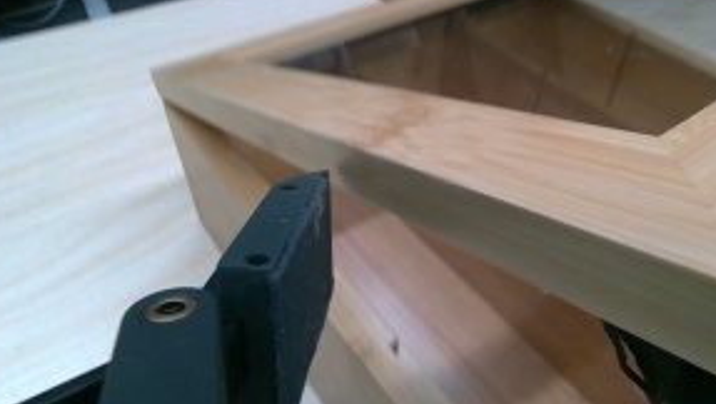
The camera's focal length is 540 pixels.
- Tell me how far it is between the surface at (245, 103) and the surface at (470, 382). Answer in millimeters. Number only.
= 136
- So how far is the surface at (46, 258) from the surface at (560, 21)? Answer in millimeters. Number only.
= 300
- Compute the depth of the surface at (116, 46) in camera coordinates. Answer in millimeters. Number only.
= 421
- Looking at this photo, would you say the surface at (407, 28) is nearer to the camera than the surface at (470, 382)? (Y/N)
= N
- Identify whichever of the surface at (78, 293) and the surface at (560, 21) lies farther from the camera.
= surface at (560, 21)
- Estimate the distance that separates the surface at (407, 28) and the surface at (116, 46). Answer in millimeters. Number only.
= 252
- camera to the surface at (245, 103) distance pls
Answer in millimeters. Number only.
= 175
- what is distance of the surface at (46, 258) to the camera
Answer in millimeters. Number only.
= 273
